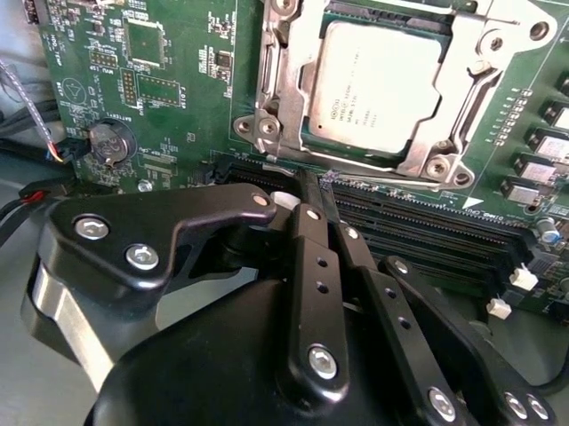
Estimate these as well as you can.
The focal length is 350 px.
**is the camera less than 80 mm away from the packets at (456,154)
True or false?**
I don't see the packets anywhere in the frame.

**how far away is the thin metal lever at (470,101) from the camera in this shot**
123 mm

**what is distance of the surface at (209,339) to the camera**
66 mm

